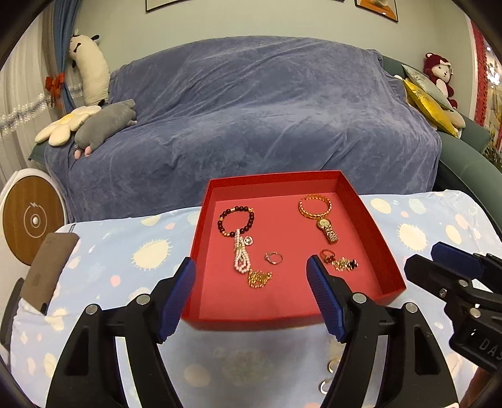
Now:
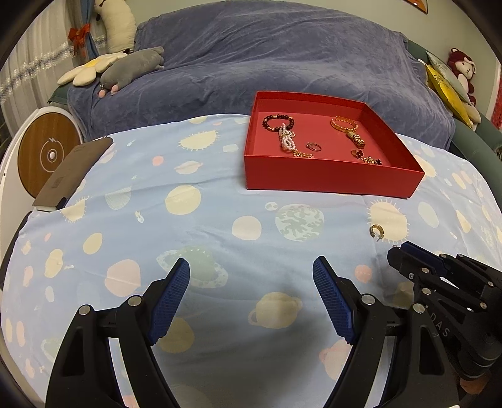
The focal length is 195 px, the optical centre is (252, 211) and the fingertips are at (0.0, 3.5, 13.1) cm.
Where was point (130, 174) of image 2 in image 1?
[94, 292]
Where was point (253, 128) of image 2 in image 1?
[203, 240]
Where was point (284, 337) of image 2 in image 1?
out of view
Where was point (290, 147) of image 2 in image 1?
[243, 269]
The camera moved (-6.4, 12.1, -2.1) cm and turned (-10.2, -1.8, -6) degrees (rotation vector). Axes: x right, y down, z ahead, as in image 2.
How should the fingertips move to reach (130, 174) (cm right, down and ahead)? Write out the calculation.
In image 1: (94, 292)
Lens distortion: too large to triangulate
Depth ≈ 25.6 cm
Right of the camera ≈ -18.9 cm
Down from the camera ≈ -5.7 cm
Offset = (right, down, depth) - fingertips = (-18.9, -5.7, 25.6) - (0.0, 3.5, 13.1) = (-18.9, -9.2, 12.5) cm
Between the fingers? no
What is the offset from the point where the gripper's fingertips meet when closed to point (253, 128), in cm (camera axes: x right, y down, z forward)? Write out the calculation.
In image 1: (203, 240)
Lens distortion: too large to triangulate
Depth ≈ 28.7 cm
Right of the camera ≈ 0.3 cm
Down from the camera ≈ -13.1 cm
Offset = (right, down, depth) - fingertips = (0.3, -13.1, 28.7) - (0.0, 3.5, 13.1) = (0.3, -16.6, 15.6) cm
Between the fingers? no
